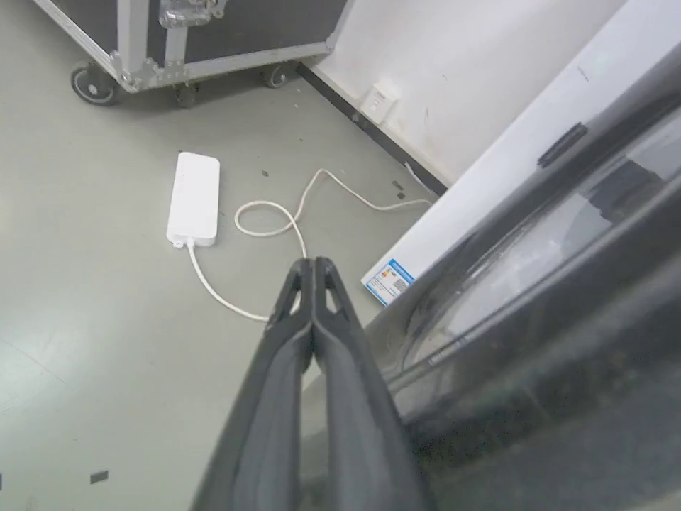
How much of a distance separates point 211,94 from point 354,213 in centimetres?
57.1

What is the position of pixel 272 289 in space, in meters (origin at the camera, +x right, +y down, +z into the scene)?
(-0.140, 0.069, 0.702)

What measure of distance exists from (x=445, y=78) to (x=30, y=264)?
1.077 metres

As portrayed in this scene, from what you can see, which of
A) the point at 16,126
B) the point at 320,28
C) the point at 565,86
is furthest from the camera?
the point at 320,28

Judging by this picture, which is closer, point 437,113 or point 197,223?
point 197,223

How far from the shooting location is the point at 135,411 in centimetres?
48.4

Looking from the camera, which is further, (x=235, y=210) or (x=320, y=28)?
(x=320, y=28)

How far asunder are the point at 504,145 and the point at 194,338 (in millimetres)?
565

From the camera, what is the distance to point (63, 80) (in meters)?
0.785

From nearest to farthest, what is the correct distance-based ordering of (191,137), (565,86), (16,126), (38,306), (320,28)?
(565,86) → (38,306) → (16,126) → (191,137) → (320,28)

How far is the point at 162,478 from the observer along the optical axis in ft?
1.489

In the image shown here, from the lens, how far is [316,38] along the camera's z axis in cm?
103.4

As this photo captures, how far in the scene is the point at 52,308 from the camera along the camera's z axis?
50.9 centimetres

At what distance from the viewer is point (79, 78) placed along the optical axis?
735mm

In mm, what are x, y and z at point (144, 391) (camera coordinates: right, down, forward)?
(-296, 206, 504)

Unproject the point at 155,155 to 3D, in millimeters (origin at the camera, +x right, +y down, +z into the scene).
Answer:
(-436, -235, 778)

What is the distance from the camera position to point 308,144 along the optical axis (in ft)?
3.435

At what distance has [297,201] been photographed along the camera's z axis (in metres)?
0.880

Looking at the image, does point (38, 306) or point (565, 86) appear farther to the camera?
point (38, 306)

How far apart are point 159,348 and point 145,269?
156 millimetres

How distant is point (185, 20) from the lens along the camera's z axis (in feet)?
2.092

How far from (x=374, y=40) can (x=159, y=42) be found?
67.1 centimetres

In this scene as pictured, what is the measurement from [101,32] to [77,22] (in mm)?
93
